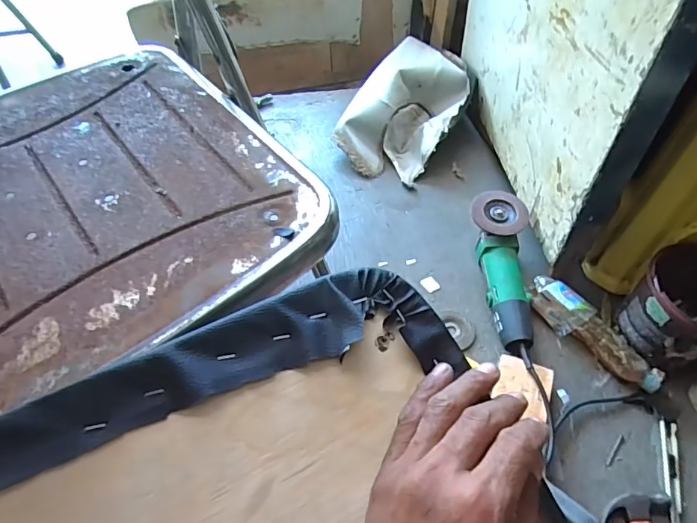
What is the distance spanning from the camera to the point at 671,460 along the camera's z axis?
642 millimetres

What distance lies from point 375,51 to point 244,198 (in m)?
1.13

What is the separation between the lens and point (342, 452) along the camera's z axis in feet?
0.89

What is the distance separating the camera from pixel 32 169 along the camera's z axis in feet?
1.40

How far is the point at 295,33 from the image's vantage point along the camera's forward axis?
1.30 metres

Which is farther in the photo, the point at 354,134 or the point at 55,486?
the point at 354,134

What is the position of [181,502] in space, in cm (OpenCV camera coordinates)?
(-8.9, 12.8, 24.9)

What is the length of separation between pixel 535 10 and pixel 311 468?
744mm

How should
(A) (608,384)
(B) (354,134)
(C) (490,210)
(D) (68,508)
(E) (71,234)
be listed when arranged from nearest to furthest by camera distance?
(D) (68,508)
(E) (71,234)
(A) (608,384)
(C) (490,210)
(B) (354,134)

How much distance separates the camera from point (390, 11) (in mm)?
1297

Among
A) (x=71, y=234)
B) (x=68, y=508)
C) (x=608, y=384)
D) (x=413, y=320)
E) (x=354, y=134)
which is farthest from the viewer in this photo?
(x=354, y=134)

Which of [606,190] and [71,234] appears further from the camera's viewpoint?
[606,190]

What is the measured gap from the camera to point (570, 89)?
0.65 metres

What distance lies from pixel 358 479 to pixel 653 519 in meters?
0.56

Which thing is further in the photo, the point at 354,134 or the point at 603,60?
the point at 354,134

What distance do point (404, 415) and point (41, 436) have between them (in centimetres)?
19.5

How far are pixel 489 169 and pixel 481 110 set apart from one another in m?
0.14

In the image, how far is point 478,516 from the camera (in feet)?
0.69

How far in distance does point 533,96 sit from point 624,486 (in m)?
0.59

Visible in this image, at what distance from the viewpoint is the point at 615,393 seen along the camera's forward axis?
70.4cm

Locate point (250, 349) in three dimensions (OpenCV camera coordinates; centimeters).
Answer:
(-5.9, 5.2, 27.9)

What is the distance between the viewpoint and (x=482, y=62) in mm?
959

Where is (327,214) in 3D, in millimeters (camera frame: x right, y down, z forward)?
(-17, -39, 383)
